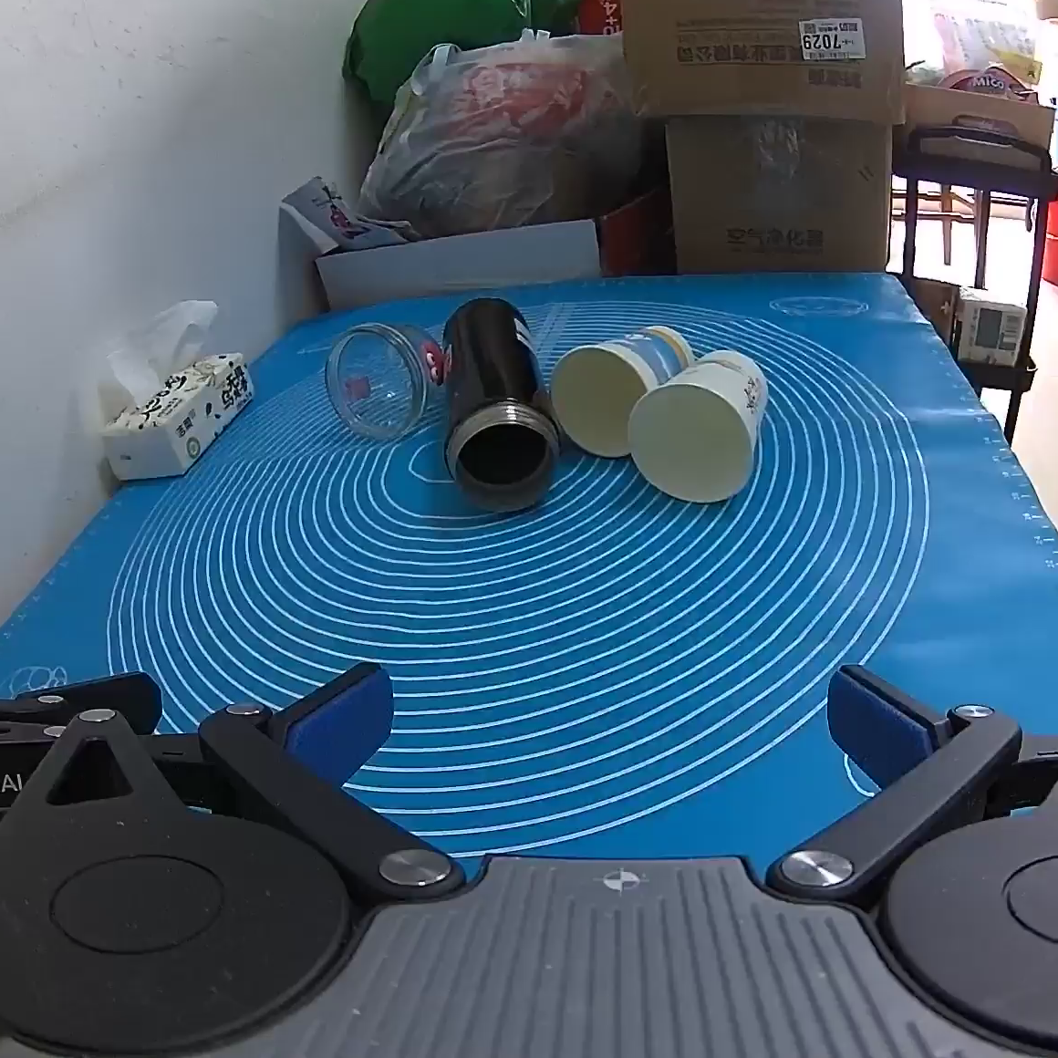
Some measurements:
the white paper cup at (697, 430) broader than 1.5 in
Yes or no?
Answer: Yes
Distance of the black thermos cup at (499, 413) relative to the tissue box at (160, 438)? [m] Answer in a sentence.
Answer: In the real scene, the tissue box at (160, 438) and the black thermos cup at (499, 413) are separated by 0.321 m, point to point.
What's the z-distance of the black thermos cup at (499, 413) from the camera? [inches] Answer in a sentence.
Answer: The black thermos cup at (499, 413) appears at a camera distance of 13.8 in.
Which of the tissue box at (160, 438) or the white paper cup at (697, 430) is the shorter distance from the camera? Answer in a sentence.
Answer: For the tissue box at (160, 438) versus the white paper cup at (697, 430), closer to the camera is the white paper cup.
